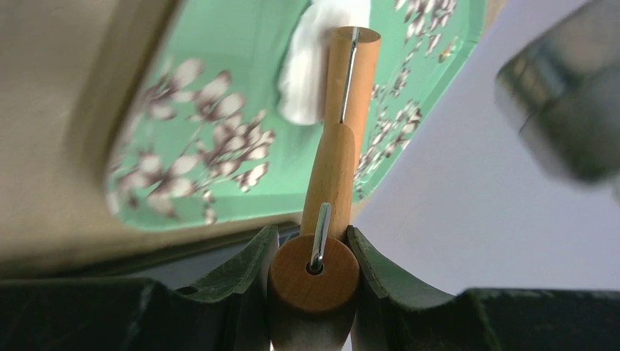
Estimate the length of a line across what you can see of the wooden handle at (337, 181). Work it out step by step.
True span ~ 2.3 cm
Edge pixels: (311, 177), (352, 184)
Span in pixels = sqrt((352 - 311)**2 + (184 - 177)**2) = 42 px
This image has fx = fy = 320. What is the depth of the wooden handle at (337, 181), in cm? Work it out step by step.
Depth = focal length * true span / span in pixels = 320 * 2.3 / 42 = 17.5 cm
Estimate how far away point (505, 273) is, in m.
0.561
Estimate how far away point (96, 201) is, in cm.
15.4
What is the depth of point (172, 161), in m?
0.175
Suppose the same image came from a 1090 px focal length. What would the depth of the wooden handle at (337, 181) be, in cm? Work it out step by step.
Depth = focal length * true span / span in pixels = 1090 * 2.3 / 42 = 59.7 cm
